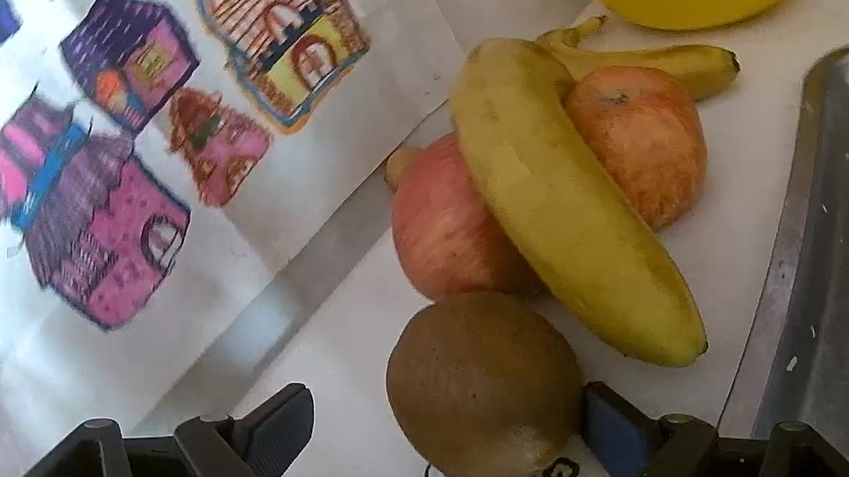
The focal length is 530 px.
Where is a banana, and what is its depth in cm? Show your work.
Pixel: (542, 180)
Endpoints: (514, 242), (615, 186)
Size in pixels = sqrt((615 - 514)^2 + (242 - 186)^2) = 115 px
Real size: about 3.1 cm
Distance = focal length * real size / size in pixels = 530 * 3.1 / 115 = 14.3 cm
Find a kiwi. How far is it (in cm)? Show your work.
Pixel: (483, 378)
Endpoints: (402, 334), (565, 444)
Size in pixels = sqrt((565 - 402)^2 + (444 - 334)^2) = 197 px
Real size: about 5.5 cm
Distance = focal length * real size / size in pixels = 530 * 5.5 / 197 = 14.8 cm
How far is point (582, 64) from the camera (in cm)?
26.3
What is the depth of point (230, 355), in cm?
25.6
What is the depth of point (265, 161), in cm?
25.3
